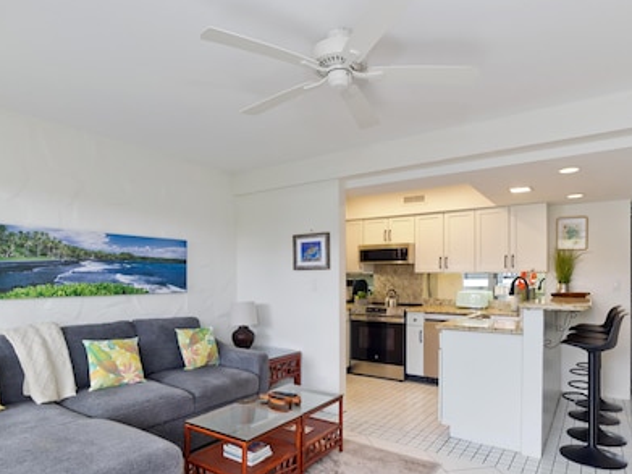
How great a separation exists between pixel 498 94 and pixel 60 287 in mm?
3399

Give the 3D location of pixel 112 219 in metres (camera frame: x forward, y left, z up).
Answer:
(3.80, 1.70, 0.13)

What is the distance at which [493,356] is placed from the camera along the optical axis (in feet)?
10.4

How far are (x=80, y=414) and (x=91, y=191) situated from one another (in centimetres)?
182

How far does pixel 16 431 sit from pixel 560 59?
3.46 m

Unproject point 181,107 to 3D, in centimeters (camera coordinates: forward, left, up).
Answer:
(315, 91, 87)

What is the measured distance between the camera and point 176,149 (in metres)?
4.11

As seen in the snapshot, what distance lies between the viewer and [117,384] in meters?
3.09

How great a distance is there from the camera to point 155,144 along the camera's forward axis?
3984 mm

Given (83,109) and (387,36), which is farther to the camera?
(83,109)

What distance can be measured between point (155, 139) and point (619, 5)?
3.26 m

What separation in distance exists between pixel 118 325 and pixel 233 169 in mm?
1998

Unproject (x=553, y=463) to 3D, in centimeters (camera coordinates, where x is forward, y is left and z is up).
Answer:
(280, -161, -153)

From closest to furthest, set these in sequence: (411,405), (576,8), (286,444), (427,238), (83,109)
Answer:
(576,8)
(286,444)
(83,109)
(411,405)
(427,238)

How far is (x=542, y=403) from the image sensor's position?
297 centimetres

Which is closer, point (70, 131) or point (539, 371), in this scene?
point (539, 371)

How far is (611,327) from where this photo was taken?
294cm

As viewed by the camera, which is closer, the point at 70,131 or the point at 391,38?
the point at 391,38

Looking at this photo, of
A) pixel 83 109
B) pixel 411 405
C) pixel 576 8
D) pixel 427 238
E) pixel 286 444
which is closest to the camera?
pixel 576 8

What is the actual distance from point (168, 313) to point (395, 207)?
3.14 m

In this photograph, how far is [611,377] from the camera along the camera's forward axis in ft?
13.9

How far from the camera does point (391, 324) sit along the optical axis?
5.28 meters

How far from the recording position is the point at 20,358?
2.86 metres
